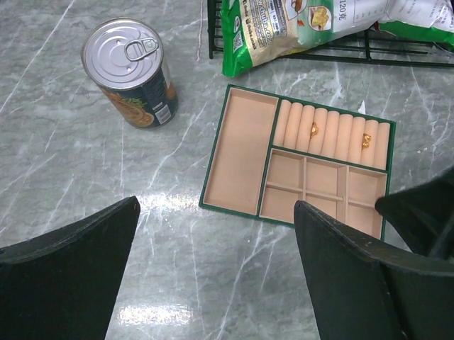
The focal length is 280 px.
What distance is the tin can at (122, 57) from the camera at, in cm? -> About 25.6 centimetres from the camera.
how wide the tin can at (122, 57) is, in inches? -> Around 2.7 inches, I'd say.
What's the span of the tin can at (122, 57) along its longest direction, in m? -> Somewhere around 0.123 metres.
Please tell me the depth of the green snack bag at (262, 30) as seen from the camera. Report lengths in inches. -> I'd say 11.6 inches.
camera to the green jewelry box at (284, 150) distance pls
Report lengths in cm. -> 33.1 centimetres or so.
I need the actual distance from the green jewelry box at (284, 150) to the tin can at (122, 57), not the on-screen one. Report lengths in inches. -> Looks like 7.9 inches.
